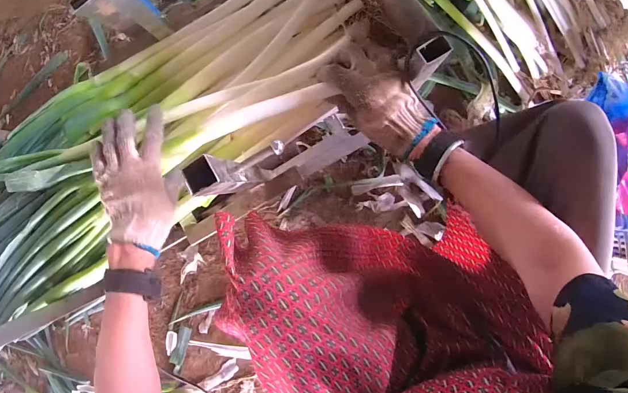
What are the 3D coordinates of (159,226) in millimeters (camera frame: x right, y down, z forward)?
(-168, 34, 362)

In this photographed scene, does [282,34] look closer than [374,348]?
No

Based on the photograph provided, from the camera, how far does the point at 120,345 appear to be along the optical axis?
28.4cm

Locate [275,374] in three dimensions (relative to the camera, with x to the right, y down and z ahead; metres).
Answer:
(-0.032, 0.185, 0.337)

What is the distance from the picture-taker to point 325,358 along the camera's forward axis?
0.333m

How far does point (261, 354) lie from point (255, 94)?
30.5cm

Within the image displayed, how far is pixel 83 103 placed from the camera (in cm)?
46.1

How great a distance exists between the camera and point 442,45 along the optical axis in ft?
1.122

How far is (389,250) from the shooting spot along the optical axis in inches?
23.68

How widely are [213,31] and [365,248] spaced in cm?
40.7

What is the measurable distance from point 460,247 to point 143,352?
50.6 cm

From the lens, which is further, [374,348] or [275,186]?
[275,186]

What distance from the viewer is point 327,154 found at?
49.5 centimetres

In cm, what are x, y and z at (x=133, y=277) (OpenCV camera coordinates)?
(-17.9, 8.4, 32.0)

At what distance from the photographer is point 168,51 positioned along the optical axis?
468 millimetres

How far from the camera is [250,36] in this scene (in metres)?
0.459

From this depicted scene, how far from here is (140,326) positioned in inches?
12.22

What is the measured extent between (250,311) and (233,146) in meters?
0.244

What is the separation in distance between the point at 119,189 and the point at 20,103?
900mm

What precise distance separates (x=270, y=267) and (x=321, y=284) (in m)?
0.055
